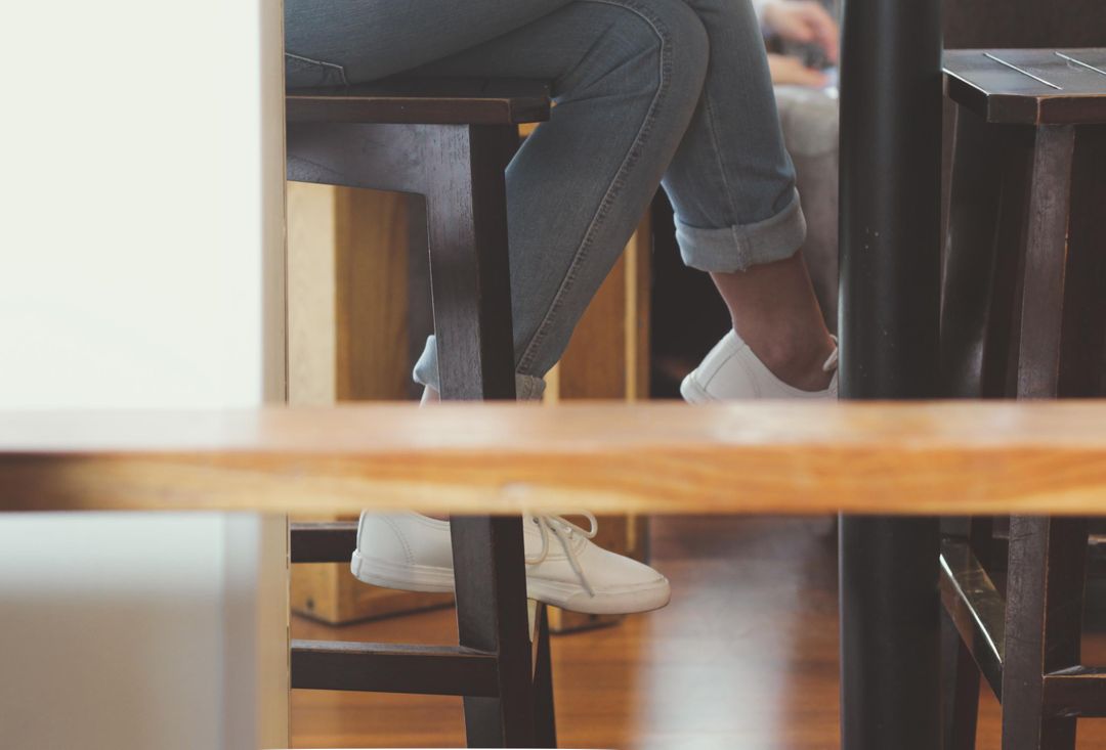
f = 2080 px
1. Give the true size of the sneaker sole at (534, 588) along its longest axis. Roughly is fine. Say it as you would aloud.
twenty-six centimetres
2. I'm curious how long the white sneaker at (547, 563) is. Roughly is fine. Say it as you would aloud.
twenty-six centimetres
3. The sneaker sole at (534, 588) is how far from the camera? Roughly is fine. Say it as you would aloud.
one hundred seventy-five centimetres
